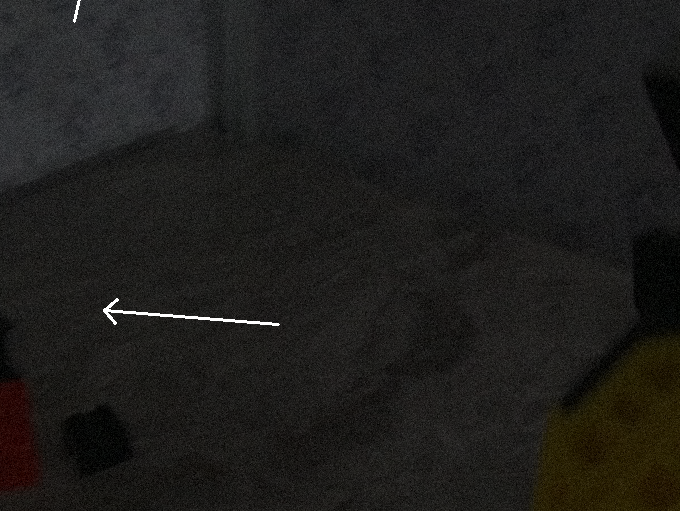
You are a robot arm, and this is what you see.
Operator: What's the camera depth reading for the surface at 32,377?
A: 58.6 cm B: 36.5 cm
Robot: A: 58.6 cm
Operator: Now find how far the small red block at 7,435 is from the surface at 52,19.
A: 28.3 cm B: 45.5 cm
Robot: B: 45.5 cm
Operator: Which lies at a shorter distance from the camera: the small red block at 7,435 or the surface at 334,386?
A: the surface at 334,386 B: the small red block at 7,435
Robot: B: the small red block at 7,435
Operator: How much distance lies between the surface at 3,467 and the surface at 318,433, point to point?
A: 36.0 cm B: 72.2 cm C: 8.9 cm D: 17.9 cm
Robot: D: 17.9 cm
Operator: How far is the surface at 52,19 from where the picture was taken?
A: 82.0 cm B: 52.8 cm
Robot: A: 82.0 cm
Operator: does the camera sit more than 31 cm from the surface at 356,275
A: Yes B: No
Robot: A: Yes
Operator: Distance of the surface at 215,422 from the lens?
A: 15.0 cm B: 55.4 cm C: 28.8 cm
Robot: B: 55.4 cm
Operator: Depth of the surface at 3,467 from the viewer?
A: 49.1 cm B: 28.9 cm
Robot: A: 49.1 cm
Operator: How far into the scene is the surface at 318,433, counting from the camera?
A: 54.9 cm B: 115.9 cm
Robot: A: 54.9 cm
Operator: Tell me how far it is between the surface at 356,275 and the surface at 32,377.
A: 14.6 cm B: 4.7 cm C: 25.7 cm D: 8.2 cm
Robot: C: 25.7 cm
